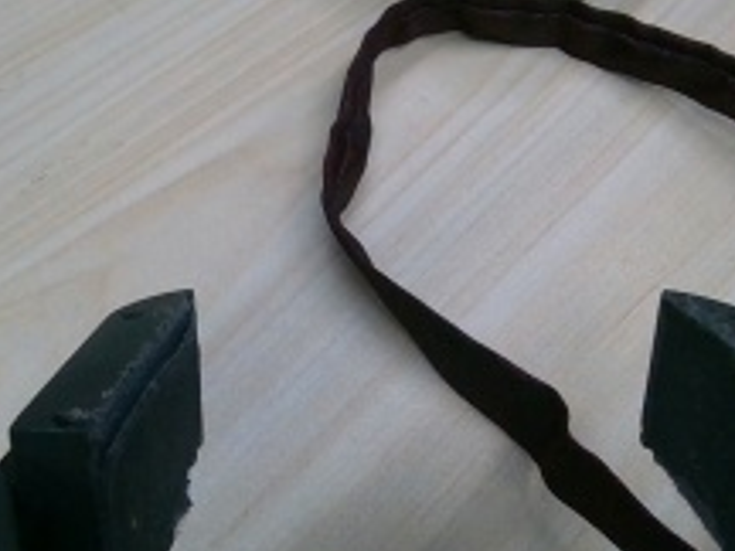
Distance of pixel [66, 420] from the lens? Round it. about 7 cm
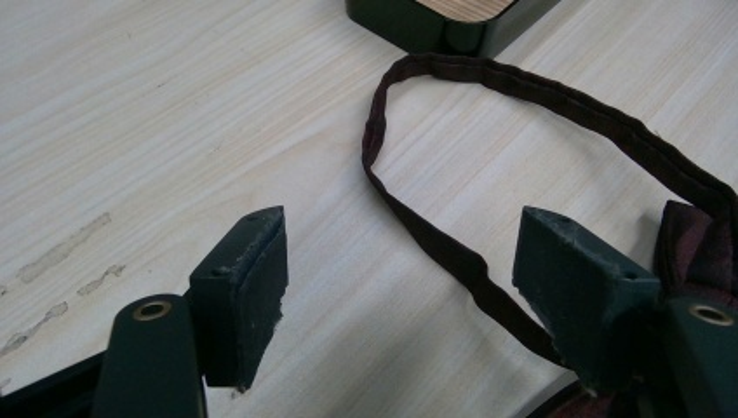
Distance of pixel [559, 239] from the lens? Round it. about 8 cm
